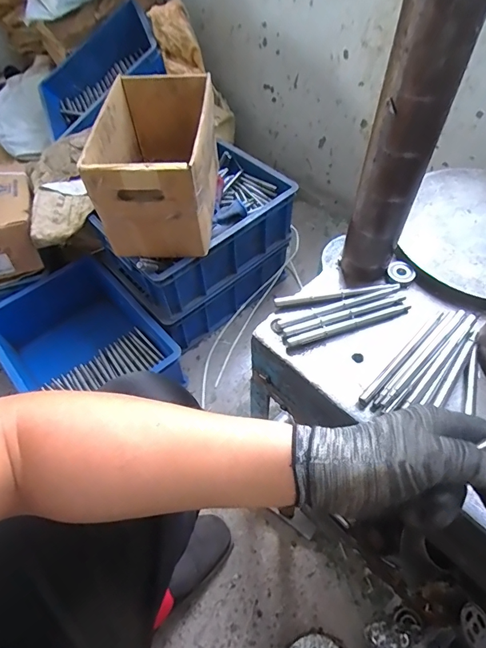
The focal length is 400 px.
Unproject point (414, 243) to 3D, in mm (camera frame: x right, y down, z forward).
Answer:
(232, -109, 544)

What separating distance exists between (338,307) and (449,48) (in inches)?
10.72

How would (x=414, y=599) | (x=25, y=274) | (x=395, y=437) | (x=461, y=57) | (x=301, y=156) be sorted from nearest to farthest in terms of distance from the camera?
(x=395, y=437)
(x=461, y=57)
(x=414, y=599)
(x=25, y=274)
(x=301, y=156)

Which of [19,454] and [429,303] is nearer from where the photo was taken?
[19,454]

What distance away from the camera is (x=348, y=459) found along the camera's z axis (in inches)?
11.11

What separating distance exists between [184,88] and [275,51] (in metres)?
0.471

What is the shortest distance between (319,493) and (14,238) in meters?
0.857

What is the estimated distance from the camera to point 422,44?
31.9cm

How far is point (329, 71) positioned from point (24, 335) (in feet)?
3.344

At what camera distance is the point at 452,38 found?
0.310 meters

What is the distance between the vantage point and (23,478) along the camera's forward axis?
0.302 meters

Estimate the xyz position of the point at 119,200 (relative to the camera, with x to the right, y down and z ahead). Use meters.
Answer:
(-0.215, -0.214, 0.699)

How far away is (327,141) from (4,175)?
898 millimetres

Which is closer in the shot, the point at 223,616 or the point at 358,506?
the point at 358,506

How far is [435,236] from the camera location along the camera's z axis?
0.553 meters

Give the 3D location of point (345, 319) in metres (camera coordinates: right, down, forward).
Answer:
(0.125, -0.005, 0.492)

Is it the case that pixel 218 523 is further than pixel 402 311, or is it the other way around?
pixel 218 523

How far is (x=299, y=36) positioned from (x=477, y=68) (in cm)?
45.7

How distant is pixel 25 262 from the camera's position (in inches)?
36.40

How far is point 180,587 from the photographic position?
0.677m

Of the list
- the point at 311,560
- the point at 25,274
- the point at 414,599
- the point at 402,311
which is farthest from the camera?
the point at 25,274

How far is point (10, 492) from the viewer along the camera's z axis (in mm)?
301

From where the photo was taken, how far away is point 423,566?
0.633 meters
